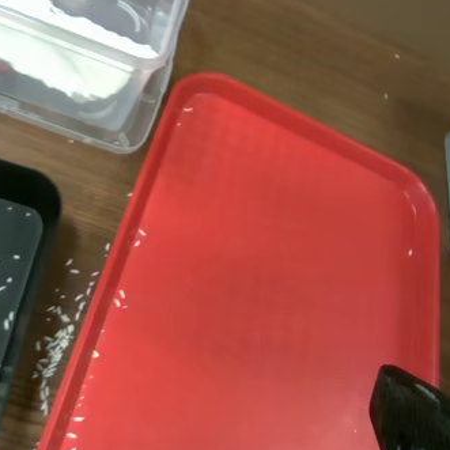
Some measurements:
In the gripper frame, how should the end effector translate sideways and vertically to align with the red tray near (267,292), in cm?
Aligning the claw with the red tray near (267,292) in the gripper frame takes 9 cm right and 14 cm down.

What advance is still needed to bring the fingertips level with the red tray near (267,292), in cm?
The red tray lies ahead of the gripper tips, along the gripper axis, by 24 cm.

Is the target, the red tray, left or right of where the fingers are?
Compared with the jaws, the red tray is off to the right.

